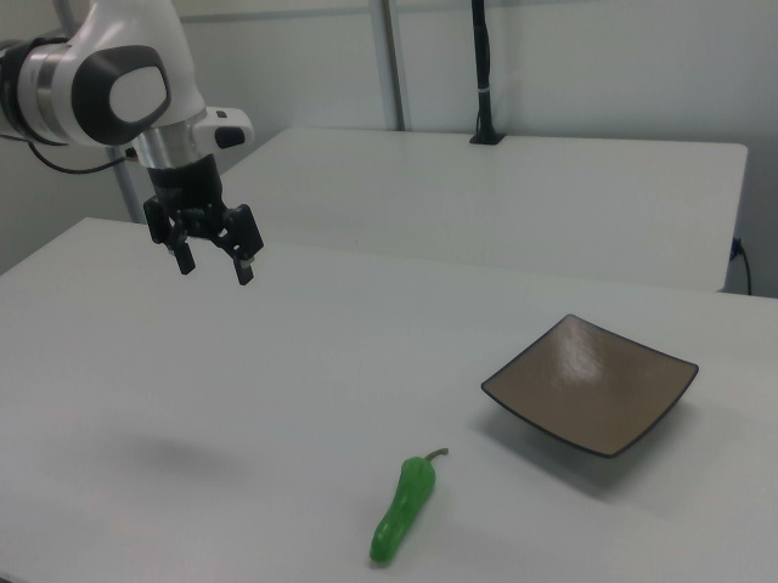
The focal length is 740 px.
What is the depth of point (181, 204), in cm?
83.6
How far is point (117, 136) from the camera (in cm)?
70.6
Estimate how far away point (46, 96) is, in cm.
68.2
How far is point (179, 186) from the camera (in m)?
0.82
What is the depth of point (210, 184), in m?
0.84
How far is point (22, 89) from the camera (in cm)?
69.4
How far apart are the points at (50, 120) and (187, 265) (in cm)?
29.0
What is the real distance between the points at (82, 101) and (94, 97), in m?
0.01
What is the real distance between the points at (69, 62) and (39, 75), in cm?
3.6
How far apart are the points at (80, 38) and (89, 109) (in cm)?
7.7
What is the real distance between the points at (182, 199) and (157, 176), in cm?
3.7
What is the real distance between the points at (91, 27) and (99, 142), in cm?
10.9
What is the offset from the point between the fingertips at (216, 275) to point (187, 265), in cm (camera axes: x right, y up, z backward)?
-4.0, 1.3, -1.2
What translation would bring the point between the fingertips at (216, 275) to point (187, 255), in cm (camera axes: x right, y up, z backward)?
-4.0, 2.5, -1.0
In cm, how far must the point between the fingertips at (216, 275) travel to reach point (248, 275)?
5.8
